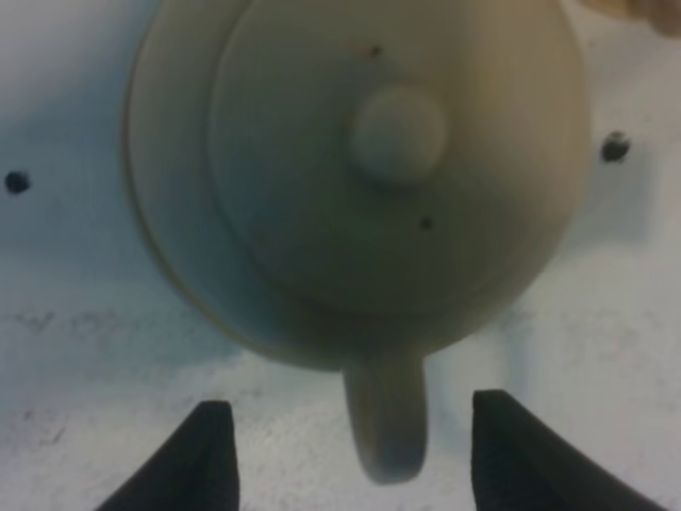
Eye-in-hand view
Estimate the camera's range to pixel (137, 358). The camera is 0.162 metres from pixel (137, 358).
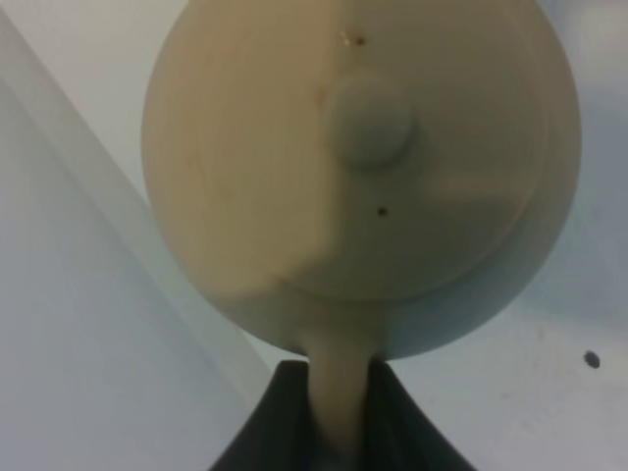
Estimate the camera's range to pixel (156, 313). The camera is 0.384 metres from pixel (156, 313).
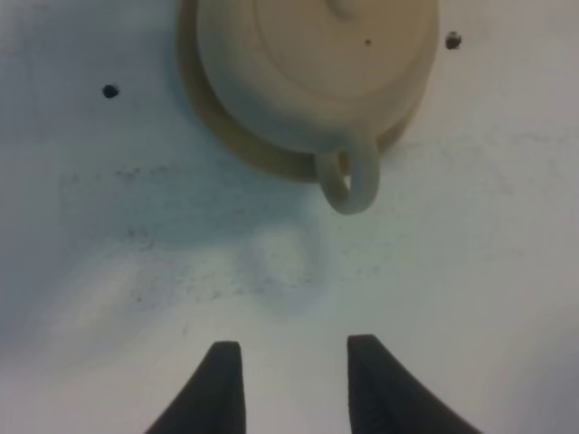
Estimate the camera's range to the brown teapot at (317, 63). The camera is 0.175 metres from the brown teapot at (317, 63).
